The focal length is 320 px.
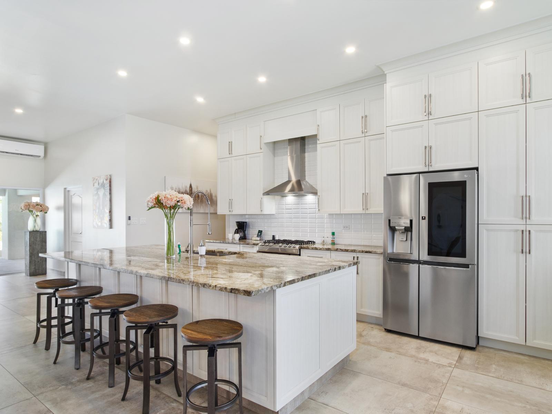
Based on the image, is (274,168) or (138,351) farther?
(274,168)

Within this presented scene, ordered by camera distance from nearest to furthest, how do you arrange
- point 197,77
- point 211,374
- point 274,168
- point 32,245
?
point 211,374, point 197,77, point 274,168, point 32,245

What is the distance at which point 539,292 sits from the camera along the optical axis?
9.36 ft

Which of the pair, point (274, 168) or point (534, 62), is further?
point (274, 168)

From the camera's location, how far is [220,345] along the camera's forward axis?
185 centimetres

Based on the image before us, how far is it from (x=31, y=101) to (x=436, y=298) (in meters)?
6.06

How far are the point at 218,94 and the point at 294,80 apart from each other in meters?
1.15

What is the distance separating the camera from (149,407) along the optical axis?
82.8 inches

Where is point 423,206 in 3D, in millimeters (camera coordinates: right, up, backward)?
(1496, 5, -3268)

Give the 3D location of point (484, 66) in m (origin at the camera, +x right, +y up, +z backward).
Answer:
(2.03, 1.36, -3.13)

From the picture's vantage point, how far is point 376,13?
277 centimetres

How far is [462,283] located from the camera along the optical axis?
3.08 meters

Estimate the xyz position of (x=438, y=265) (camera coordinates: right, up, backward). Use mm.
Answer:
(1616, -584, -3199)

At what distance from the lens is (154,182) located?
5805 millimetres

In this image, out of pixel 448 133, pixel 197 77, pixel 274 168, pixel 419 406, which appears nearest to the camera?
pixel 419 406

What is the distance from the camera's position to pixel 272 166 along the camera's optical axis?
536cm

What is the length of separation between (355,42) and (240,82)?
162 centimetres

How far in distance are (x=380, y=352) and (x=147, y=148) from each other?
4875 mm

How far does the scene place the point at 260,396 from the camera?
1.98 meters

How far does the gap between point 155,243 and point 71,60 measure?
3.21 m

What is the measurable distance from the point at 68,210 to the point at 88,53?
467 centimetres

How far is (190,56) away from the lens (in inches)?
138

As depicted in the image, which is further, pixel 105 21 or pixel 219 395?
pixel 105 21
